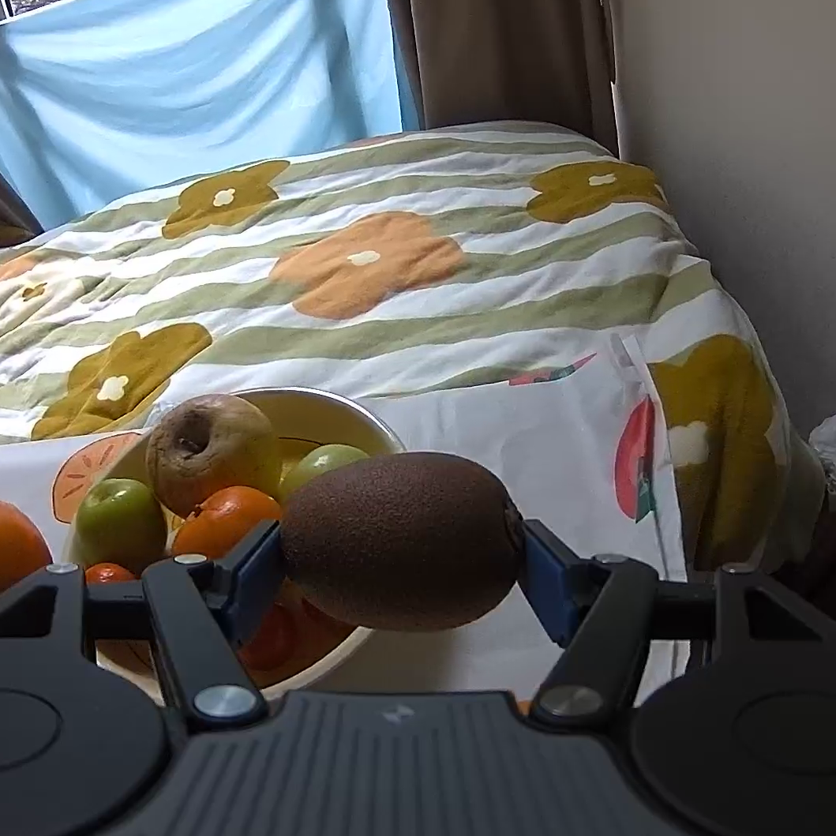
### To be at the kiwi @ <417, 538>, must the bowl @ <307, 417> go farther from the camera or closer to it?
Closer

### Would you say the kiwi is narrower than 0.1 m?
Yes

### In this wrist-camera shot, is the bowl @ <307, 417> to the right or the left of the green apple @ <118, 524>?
Right

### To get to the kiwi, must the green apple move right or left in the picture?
Right

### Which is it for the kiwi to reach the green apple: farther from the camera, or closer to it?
Farther

